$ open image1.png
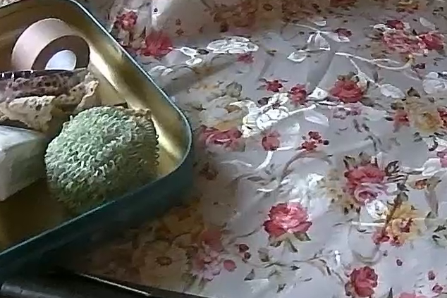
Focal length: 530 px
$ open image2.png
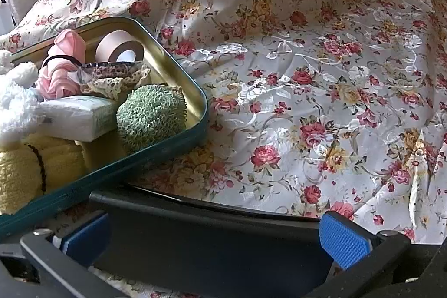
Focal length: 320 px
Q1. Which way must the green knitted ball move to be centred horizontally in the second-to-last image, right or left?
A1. right

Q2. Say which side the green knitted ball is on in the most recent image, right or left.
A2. left

